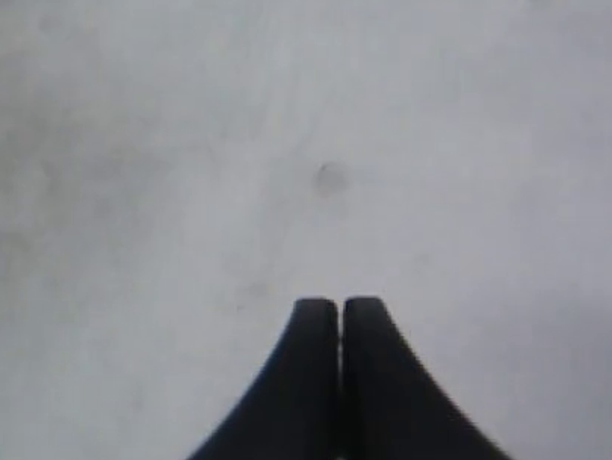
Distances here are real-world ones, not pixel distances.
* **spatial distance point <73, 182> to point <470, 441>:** 33 centimetres
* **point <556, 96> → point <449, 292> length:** 12 centimetres
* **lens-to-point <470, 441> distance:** 8 centimetres
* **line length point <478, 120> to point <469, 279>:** 8 centimetres
